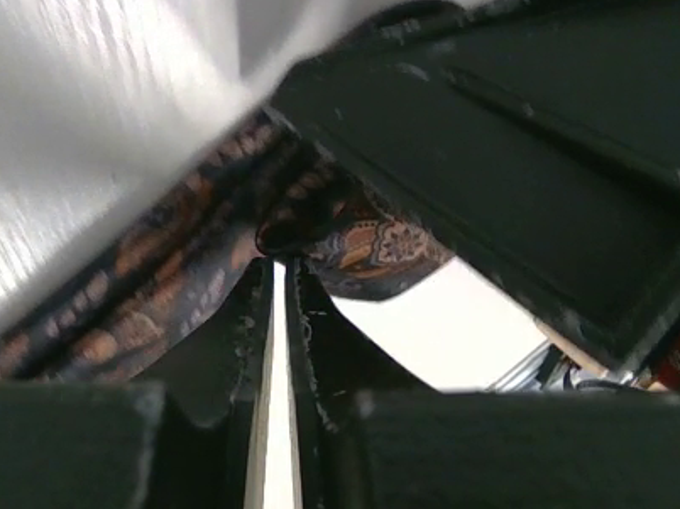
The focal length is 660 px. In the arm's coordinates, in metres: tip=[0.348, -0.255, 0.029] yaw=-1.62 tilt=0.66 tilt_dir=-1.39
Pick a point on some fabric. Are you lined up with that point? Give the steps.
Fabric: at (266, 197)
Spot straight below the gripper: (234, 217)
Error right in the image ≈ 0.002 m
Error up in the image ≈ 0.014 m
Image right, in the arm's axes = (cos(yaw), sin(yaw)) = (cos(-1.62), sin(-1.62)) = (-0.049, -0.999)
Image up, in the arm's axes = (-sin(yaw), cos(yaw)) = (0.999, -0.049)
Move = error right * image right + error up * image up = 0.002 * (-0.049, -0.999) + 0.014 * (0.999, -0.049) = (0.014, -0.003) m
New position = tip + move = (0.348, -0.255) + (0.014, -0.003) = (0.362, -0.258) m
Distance to move = sqrt(0.014^2 + (-0.003)^2) = 0.014 m
Lined up (within 0.02 m)? 0.014 < 0.02, so yes
